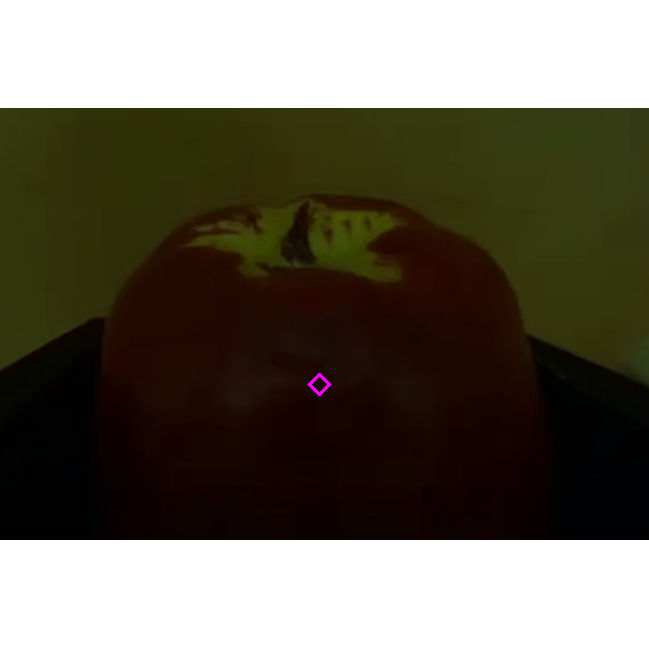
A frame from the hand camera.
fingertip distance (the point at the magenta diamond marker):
1.7 inches
